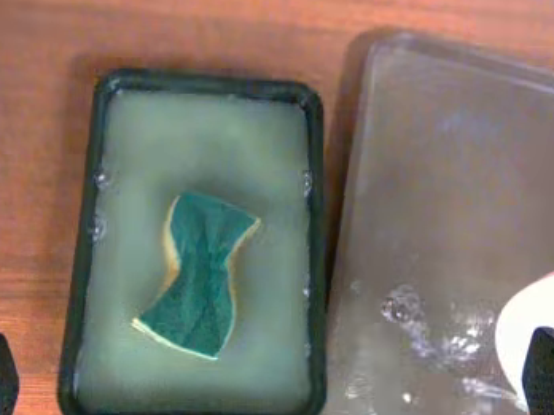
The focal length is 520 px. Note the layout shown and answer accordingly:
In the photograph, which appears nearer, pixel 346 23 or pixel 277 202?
pixel 277 202

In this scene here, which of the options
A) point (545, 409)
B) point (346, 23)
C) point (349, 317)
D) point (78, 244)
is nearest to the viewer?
point (545, 409)

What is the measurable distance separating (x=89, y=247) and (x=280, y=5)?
293 mm

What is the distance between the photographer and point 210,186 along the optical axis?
435 millimetres

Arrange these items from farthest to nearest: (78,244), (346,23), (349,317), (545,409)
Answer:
(346,23) > (349,317) > (78,244) > (545,409)

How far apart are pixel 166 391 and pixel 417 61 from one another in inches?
14.96

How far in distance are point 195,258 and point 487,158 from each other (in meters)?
0.296

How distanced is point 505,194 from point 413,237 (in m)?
0.106

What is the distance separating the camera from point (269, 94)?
1.472 feet

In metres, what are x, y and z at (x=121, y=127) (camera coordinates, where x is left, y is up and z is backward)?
(0.131, 0.067, -0.432)

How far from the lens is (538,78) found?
52.4 centimetres

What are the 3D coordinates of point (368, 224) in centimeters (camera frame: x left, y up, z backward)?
(-8.1, -1.5, -45.9)

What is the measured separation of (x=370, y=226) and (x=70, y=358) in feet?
0.855

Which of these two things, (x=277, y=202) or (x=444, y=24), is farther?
(x=444, y=24)

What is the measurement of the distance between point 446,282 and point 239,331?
187 millimetres

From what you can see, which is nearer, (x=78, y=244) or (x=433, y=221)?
(x=78, y=244)

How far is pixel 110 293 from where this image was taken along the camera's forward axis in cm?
39.8

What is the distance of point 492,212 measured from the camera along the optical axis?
1.584 ft

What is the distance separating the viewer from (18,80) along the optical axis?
0.438 metres

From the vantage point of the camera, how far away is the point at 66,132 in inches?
17.07

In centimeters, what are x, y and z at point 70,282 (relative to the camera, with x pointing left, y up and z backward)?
(16.0, -5.8, -40.4)

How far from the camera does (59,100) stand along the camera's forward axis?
43.9 cm

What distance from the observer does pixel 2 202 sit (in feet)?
1.348
